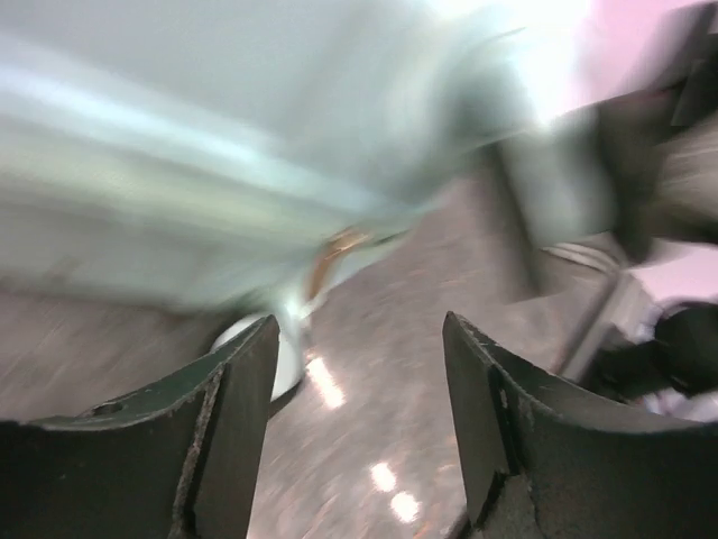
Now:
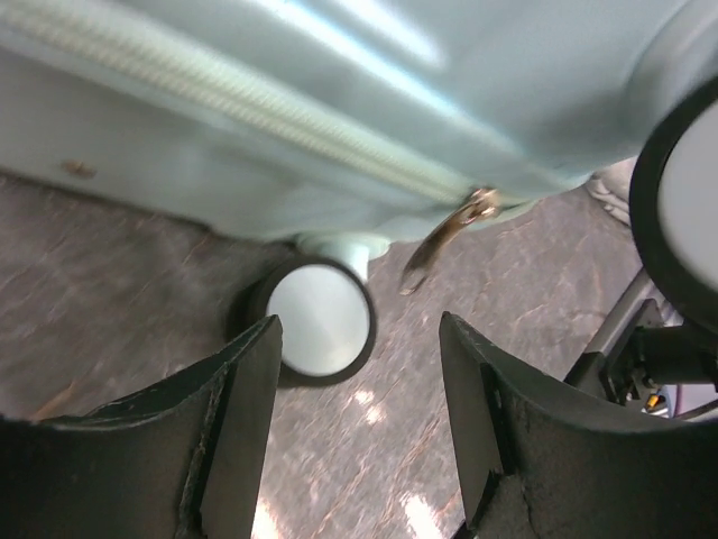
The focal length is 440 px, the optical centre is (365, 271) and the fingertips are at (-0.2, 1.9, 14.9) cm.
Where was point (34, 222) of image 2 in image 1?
[30, 322]
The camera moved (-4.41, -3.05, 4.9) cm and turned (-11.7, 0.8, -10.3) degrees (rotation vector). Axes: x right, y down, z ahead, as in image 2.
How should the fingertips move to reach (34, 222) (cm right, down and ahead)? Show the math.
Match in image 1: (30, 322)
Lens distortion: small
With the camera's turn undone = (30, 322) rotated by (11.7, -0.8, 10.3) degrees = (21, 170)
Parallax in y = 170 − 222 = -52 px
Pixels from centre = 170 − 271 = -101 px
Depth = (focal length × move down − pixels from centre × move ahead) ÷ parallax = (440 × (-3.05) − (-101) × 4.9) ÷ (-52) = (-1342 − (-494.9)) ÷ (-52) = -847.1 ÷ (-52) = 16.3 cm
Right of the camera ≈ -12.5 cm
Down from the camera ≈ -1.8 cm
Offset = (right, down, depth) − fingertips = (-12.5, -1.8, 16.3) − (-0.2, 1.9, 14.9) = (-12.3, -3.7, 1.4) cm
Would the fingertips close on that exact spot? no
